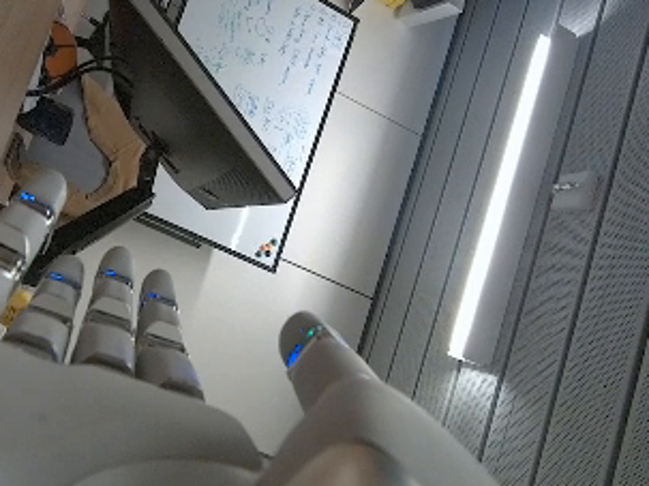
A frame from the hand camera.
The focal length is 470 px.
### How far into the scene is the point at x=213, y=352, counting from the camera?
Approximately 91.7 inches.

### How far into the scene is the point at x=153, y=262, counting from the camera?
Approximately 87.2 inches.

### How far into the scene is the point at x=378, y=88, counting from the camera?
Approximately 109.8 inches.

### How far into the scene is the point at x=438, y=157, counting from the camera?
Approximately 106.7 inches.

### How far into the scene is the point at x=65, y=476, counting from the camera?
Approximately 2.1 inches.

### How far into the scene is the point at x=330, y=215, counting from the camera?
Approximately 103.8 inches.

